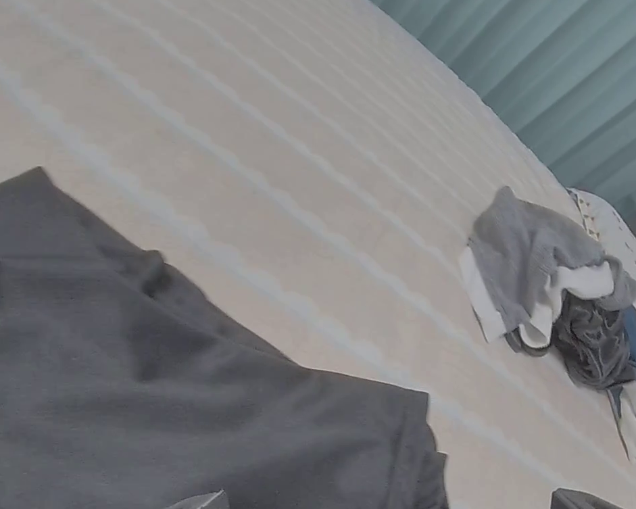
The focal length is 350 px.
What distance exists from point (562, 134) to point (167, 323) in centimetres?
161.9

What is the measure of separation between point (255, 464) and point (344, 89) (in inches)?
18.38

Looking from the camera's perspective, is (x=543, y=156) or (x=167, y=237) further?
(x=543, y=156)

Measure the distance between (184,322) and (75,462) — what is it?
8.1cm

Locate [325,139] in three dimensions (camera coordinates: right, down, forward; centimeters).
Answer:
(0.6, -12.1, 37.2)

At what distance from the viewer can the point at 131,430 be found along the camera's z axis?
13.4 centimetres

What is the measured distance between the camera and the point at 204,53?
1.183ft

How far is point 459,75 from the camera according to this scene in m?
1.330

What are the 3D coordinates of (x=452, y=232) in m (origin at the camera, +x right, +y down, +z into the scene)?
(0.157, -0.029, 0.399)

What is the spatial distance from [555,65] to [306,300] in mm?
1488

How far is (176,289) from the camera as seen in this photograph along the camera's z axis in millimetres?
180

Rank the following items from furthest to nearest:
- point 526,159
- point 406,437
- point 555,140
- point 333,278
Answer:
point 555,140 > point 526,159 > point 333,278 > point 406,437

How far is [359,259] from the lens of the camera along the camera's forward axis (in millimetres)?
289

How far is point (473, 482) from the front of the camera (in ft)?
0.688

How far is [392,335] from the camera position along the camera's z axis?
25.8 centimetres

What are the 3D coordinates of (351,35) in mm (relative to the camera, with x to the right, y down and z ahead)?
(51, -437, 661)

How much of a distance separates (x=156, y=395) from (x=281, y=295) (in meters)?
0.105

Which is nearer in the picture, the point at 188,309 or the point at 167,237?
the point at 188,309

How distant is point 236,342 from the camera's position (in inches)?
7.31

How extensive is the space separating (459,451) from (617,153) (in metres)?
1.593

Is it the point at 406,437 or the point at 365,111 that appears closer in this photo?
the point at 406,437

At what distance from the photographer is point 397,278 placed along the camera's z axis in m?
0.300

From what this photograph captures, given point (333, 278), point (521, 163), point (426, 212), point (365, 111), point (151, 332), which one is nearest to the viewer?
point (151, 332)
